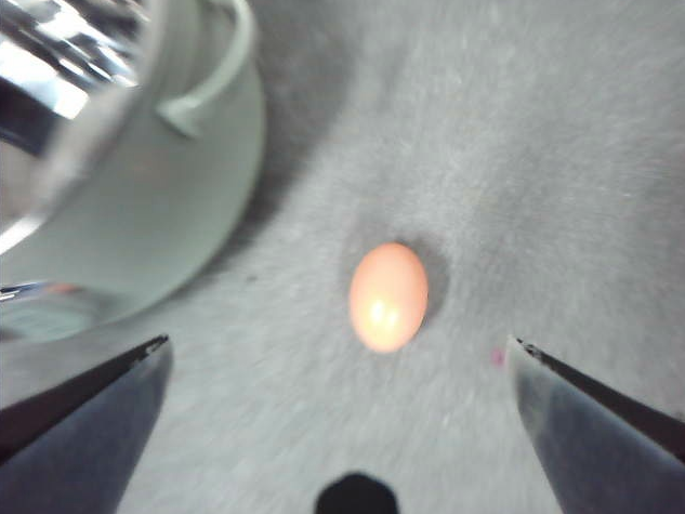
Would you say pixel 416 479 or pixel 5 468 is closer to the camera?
pixel 5 468

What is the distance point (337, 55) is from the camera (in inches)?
13.45

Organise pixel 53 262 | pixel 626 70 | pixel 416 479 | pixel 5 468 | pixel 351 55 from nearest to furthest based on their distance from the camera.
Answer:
1. pixel 5 468
2. pixel 53 262
3. pixel 416 479
4. pixel 626 70
5. pixel 351 55

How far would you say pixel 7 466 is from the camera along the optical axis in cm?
7.3

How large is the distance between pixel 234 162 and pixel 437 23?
0.17 m

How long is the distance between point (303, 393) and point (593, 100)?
0.25 m

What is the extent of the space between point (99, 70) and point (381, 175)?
8.29 inches

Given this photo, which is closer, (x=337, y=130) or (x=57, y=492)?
(x=57, y=492)

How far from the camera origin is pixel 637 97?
28.5 centimetres

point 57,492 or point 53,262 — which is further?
point 53,262

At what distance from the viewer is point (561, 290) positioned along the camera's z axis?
0.886 feet

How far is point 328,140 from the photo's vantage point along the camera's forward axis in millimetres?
327

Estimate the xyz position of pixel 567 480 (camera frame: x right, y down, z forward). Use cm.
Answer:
(4.9, 4.9, 10.6)

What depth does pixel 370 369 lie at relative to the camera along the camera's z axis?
285 mm

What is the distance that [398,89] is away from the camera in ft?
1.06

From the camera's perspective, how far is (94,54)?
1.081 ft

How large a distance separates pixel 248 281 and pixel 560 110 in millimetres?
220

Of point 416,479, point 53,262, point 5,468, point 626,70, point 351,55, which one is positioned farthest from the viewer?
point 351,55

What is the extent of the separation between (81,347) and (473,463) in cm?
26.0

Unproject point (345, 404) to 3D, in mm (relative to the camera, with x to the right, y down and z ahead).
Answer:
(2, 86, 284)

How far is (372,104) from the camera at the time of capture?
326 millimetres

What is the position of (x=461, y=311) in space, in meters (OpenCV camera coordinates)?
(0.069, 0.031, 0.281)

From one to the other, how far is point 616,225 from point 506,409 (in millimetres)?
119
